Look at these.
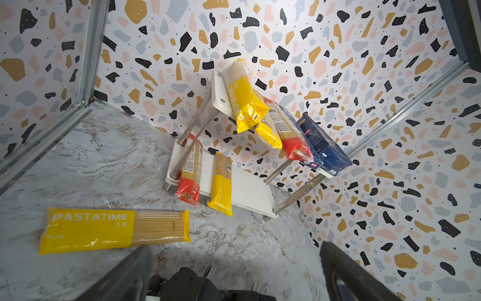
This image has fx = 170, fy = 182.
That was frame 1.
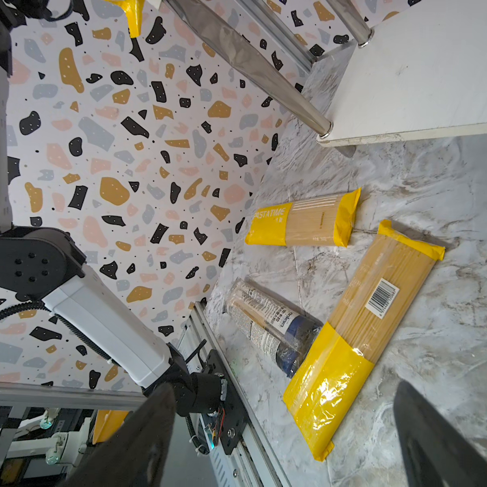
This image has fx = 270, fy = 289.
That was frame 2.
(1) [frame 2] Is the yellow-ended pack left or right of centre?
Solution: right
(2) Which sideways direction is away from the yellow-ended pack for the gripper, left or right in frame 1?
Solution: right
